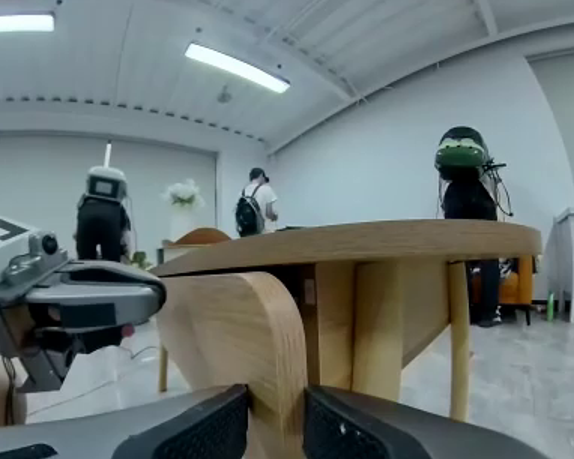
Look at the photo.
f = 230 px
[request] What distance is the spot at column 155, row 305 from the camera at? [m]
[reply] It's 0.136 meters away.
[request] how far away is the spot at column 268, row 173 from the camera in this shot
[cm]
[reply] The depth is 430.4 centimeters.
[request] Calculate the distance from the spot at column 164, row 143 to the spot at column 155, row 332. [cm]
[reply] About 289.7 centimeters apart.
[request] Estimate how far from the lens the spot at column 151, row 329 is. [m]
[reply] Approximately 1.605 meters.
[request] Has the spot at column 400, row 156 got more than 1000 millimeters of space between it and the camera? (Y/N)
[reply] Y.
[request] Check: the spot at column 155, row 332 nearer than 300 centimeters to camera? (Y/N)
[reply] Y.
